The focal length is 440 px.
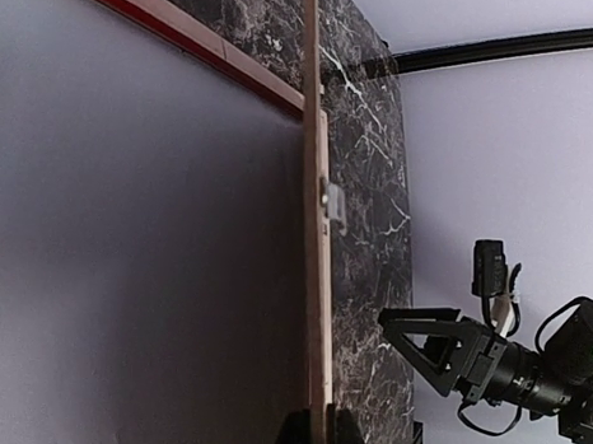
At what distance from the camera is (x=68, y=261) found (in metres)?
0.18

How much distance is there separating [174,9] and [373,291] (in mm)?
421

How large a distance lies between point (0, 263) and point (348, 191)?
0.39 m

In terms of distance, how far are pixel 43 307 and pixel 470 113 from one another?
0.80 m

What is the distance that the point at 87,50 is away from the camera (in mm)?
189

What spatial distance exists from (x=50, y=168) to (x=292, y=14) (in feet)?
0.98

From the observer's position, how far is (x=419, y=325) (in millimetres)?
350

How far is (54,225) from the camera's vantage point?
0.17 m

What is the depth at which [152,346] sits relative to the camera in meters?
0.22

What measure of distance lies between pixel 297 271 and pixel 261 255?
0.06m

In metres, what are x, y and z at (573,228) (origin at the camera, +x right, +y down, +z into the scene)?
(0.497, 0.018, 0.677)

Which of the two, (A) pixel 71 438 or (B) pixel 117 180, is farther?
(B) pixel 117 180

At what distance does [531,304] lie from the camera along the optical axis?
2.306 ft

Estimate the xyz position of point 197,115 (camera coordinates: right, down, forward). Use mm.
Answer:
(-63, -67, 266)

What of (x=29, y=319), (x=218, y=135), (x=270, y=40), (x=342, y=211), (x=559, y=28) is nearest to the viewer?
(x=29, y=319)

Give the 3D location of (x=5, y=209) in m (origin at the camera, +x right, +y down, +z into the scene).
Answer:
(-0.119, -0.004, 0.152)

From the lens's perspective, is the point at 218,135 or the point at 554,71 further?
the point at 554,71

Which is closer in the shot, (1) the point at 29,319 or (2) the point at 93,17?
(1) the point at 29,319

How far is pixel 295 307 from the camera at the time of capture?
14.25 inches

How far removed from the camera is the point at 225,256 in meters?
0.29

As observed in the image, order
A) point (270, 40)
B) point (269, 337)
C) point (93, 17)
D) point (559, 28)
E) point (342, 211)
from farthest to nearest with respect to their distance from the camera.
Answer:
point (559, 28), point (342, 211), point (270, 40), point (269, 337), point (93, 17)

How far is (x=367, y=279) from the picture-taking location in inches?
20.81

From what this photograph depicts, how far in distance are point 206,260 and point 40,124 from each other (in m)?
0.13
